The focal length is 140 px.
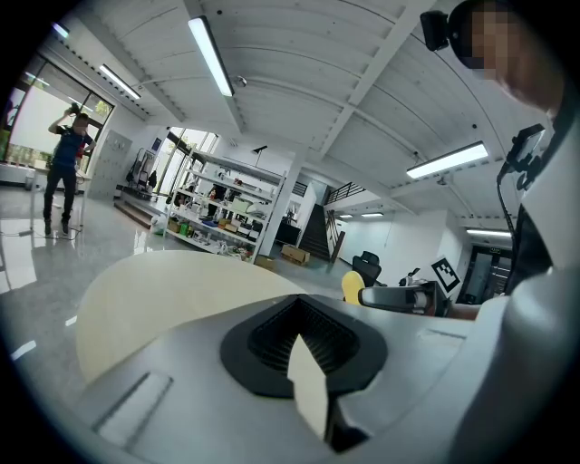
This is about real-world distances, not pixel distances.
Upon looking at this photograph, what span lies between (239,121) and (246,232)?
7.794ft

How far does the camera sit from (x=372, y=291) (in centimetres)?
15.6

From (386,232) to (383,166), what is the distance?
281.1cm

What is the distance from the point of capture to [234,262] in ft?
2.922

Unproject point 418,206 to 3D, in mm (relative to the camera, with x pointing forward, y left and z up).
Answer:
(3005, -3487, 678)

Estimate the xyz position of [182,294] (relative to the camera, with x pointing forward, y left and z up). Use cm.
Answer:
(39.6, 40.6, -23.5)

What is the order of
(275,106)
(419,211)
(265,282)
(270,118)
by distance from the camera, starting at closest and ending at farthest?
(265,282) → (275,106) → (270,118) → (419,211)

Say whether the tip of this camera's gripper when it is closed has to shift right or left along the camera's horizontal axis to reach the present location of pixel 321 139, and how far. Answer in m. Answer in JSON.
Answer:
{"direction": "right", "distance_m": 0.552}

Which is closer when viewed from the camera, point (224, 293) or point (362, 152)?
point (224, 293)

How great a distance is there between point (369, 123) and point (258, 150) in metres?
1.946

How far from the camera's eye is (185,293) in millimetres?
409

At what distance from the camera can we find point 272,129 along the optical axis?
8.312 ft

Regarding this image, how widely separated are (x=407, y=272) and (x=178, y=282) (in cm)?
454.4

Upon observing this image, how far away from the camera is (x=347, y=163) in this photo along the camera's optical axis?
286.3 cm

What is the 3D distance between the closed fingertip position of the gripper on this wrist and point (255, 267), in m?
0.912

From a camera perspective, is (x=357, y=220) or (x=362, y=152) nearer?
(x=362, y=152)

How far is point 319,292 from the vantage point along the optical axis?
102.51 inches

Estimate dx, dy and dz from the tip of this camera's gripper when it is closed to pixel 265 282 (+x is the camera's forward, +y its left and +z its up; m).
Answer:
(0.680, 0.171, -0.261)

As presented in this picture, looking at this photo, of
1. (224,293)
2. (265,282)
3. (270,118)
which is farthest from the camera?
(270,118)

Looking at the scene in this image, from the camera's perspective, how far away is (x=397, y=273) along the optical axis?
11.014 ft

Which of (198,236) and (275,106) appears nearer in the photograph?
(275,106)

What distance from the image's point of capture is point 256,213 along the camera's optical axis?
94.25 inches

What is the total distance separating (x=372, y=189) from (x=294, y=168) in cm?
197.5

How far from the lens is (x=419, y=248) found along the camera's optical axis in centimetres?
288.8

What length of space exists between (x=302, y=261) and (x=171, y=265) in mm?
2777

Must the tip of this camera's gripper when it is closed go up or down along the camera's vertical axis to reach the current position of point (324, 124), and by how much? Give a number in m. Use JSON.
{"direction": "up", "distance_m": 1.856}

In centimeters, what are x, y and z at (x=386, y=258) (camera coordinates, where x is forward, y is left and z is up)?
(397.0, -308.5, -93.8)
